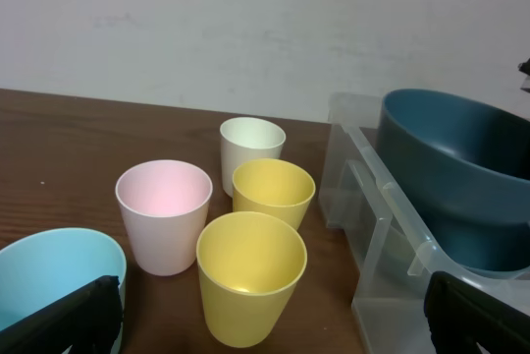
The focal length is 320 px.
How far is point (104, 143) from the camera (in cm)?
44.8
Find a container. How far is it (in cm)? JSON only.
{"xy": [398, 255], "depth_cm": 20.0}
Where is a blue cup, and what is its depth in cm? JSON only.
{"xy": [56, 260], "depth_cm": 20.8}
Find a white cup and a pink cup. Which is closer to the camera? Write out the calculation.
White cup: at (252, 137), depth ≈ 39.0 cm
Pink cup: at (163, 190), depth ≈ 29.5 cm
Comparison: 29.5 < 39.0
Closer: pink cup
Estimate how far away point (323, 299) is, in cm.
29.2
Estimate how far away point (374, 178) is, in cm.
23.4
